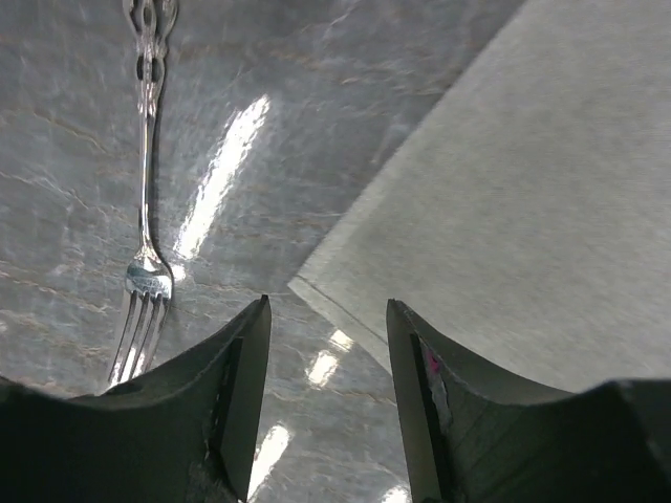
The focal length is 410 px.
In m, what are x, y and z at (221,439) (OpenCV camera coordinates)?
(-0.023, 0.038, 0.083)

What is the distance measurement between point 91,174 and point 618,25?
263 millimetres

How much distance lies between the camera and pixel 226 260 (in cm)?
22.1

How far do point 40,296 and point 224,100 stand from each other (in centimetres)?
15.7

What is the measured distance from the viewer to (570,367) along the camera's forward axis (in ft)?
0.729

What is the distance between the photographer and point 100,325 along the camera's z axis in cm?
23.6

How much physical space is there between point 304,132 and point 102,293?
14.6 cm

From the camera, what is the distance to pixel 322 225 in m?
0.213

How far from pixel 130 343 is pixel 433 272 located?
17.7 centimetres

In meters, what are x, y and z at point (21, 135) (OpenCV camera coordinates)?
(-0.163, -0.061, 0.212)

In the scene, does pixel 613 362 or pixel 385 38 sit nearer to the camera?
pixel 385 38

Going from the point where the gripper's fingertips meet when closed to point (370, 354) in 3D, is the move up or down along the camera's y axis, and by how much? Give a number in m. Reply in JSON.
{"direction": "down", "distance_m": 0.036}

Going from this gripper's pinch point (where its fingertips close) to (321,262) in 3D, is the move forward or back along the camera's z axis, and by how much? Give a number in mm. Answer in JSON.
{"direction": "forward", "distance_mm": 68}

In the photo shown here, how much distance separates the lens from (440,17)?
185mm

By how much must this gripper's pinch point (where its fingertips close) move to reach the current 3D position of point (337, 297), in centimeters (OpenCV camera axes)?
(0.4, 0.3, 7.2)

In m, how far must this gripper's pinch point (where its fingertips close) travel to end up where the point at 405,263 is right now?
0.078

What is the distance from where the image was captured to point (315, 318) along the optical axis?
225 millimetres

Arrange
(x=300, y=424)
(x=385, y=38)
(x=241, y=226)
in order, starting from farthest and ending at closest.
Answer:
(x=300, y=424), (x=241, y=226), (x=385, y=38)

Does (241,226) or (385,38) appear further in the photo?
(241,226)

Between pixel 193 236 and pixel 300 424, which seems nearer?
pixel 193 236

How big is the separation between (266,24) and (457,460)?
19.5cm

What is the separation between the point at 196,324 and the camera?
232 millimetres

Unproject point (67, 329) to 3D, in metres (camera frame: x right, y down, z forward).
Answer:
(-0.156, 0.045, 0.239)

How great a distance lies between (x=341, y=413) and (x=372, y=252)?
9.9 centimetres

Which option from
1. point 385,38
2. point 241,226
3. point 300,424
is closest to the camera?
point 385,38

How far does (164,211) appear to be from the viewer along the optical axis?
21.7cm

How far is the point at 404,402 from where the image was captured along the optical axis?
0.383ft
